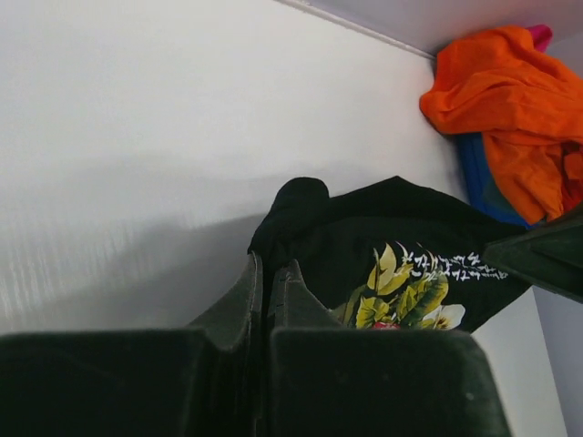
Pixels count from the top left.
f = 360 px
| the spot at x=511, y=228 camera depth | 28.1 centimeters |
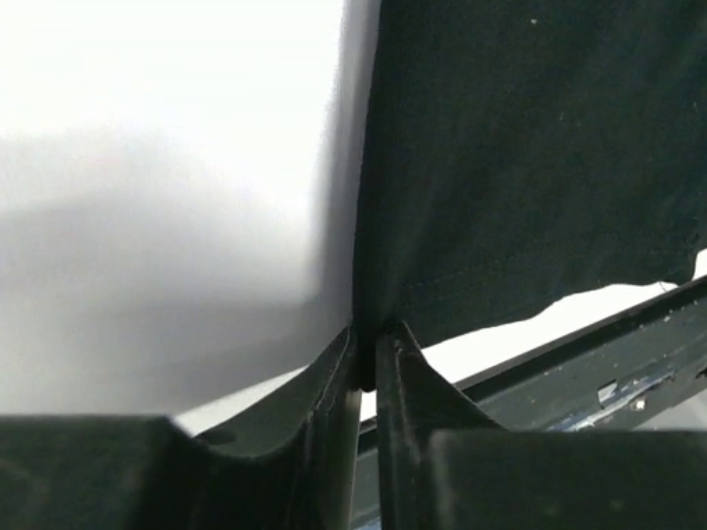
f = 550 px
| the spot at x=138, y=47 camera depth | 8.5 centimeters |
